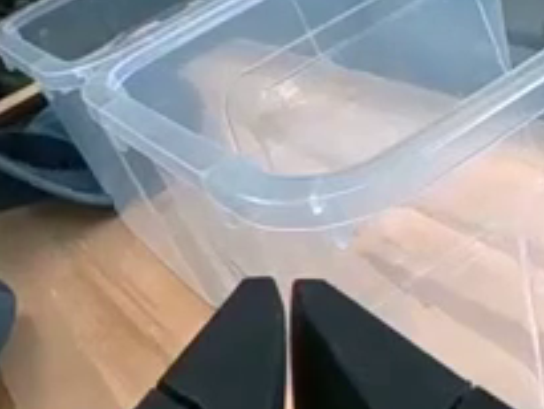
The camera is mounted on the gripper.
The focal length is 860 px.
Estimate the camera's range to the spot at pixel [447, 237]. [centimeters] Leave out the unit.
22.2
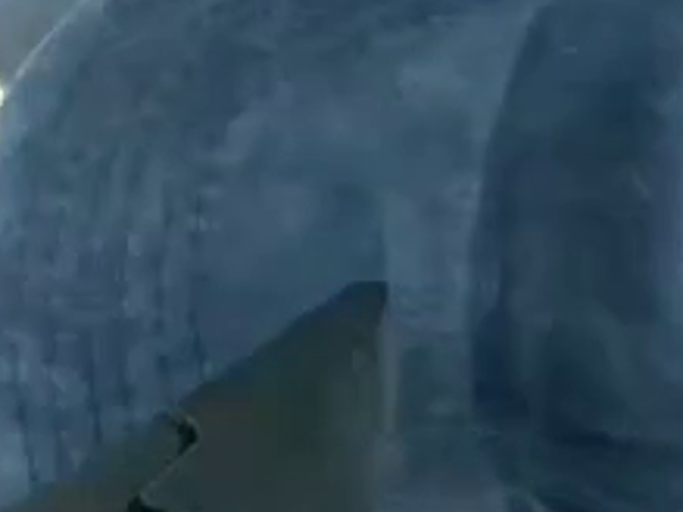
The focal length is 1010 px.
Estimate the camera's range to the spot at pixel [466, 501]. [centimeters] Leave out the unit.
12.4
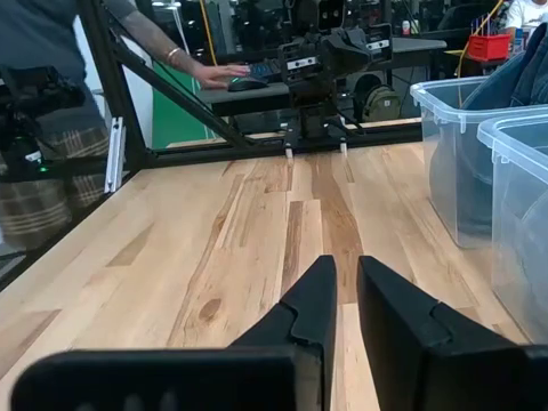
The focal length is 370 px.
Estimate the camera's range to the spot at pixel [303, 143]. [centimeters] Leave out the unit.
74.1
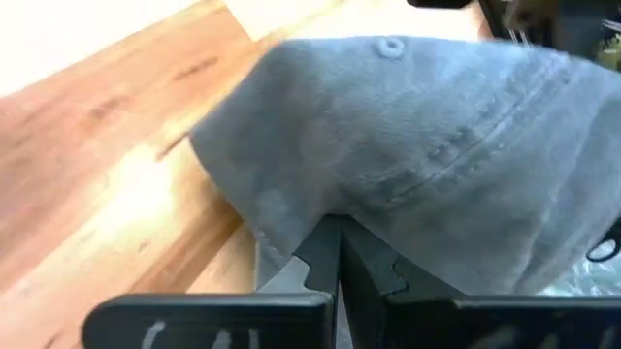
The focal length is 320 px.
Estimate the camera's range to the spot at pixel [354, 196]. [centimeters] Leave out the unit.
10.1
